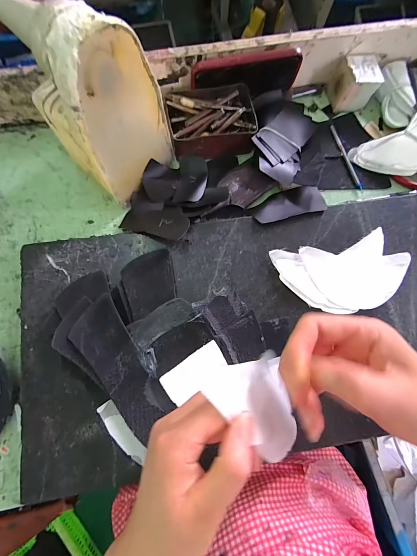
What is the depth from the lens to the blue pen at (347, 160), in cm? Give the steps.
Edges: (330, 124), (360, 190)
True span across the line of sight: about 11.6 cm
Apparent span = sqrt((360 - 330)^2 + (190 - 124)^2) = 72 px
Focal length: about 270 px
Depth = focal length * true span / apparent span = 270 * 11.6 / 72 = 43.5 cm
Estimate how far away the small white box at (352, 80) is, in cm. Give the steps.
Edges: (354, 55), (354, 112)
True span across the line of sight: about 9.2 cm
Apparent span = 112 - 55 = 57 px
Depth = focal length * true span / apparent span = 270 * 9.2 / 57 = 43.6 cm
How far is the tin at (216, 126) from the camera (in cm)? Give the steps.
Edges: (171, 128), (256, 117)
True span across the line of sight: about 13.1 cm
Apparent span = sqrt((256 - 171)^2 + (128 - 117)^2) = 86 px
Depth = focal length * true span / apparent span = 270 * 13.1 / 86 = 41.1 cm
